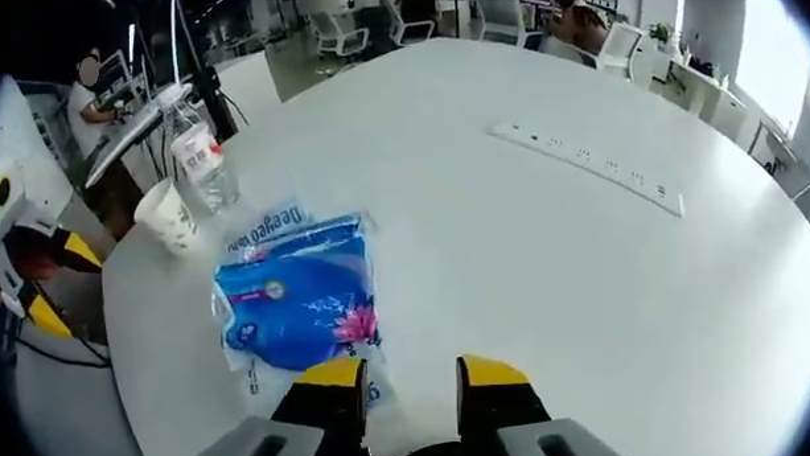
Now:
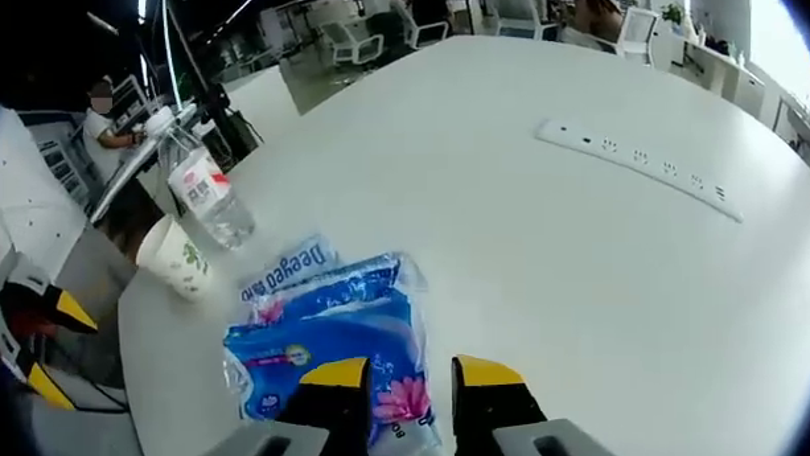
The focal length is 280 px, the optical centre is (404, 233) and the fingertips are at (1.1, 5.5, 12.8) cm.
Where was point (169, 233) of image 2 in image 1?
[168, 193]
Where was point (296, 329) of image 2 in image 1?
[275, 266]
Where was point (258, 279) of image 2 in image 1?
[243, 234]
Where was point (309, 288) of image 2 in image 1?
[287, 239]
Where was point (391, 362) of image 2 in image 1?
[349, 292]
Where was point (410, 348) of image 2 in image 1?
[364, 280]
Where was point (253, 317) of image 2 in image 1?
[238, 260]
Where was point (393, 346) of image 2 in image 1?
[350, 279]
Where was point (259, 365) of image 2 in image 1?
[241, 300]
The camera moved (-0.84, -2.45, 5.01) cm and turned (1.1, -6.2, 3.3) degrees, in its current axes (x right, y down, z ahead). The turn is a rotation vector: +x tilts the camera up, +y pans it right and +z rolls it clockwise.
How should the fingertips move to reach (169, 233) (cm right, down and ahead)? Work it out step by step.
Match in image 1: (168, 193)
Lens distortion: too large to triangulate
Depth by eye ≈ 19.5 cm
Right of the camera ≈ -22.2 cm
Down from the camera ≈ 0.0 cm
From the fingertips = (right, down, depth) - fingertips = (-22.2, 0.0, 19.5) - (1.1, 5.5, 12.8) = (-23.3, -5.5, 6.7) cm
If I closed now, would that point be between the fingertips? no
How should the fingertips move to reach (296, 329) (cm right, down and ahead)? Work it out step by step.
Match in image 1: (275, 266)
Lens distortion: too large to triangulate
Depth by eye ≈ 15.3 cm
Right of the camera ≈ -6.5 cm
Down from the camera ≈ 5.8 cm
From the fingertips = (right, down, depth) - fingertips = (-6.5, 5.8, 15.3) - (1.1, 5.5, 12.8) = (-7.6, 0.3, 2.5) cm
If I closed now, would that point be between the fingertips? no
